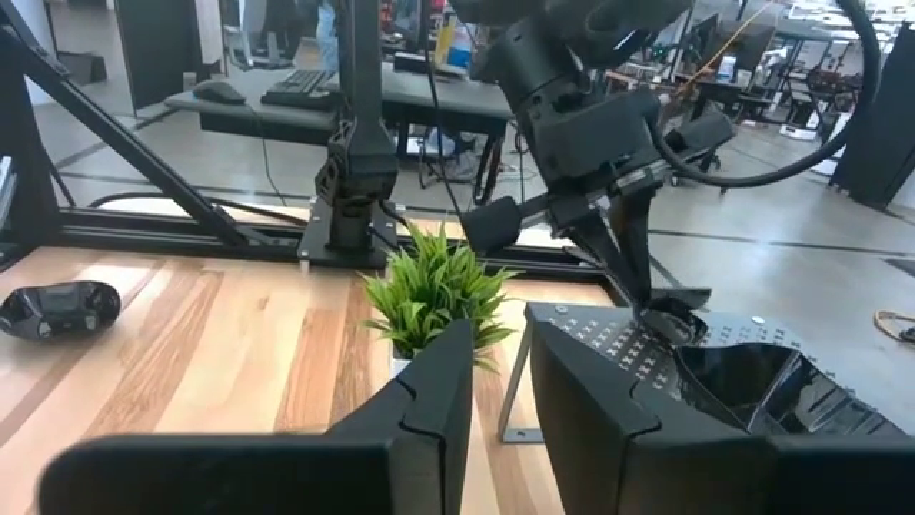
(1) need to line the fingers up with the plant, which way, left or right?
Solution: left
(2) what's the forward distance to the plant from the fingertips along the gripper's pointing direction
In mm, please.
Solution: about 230 millimeters
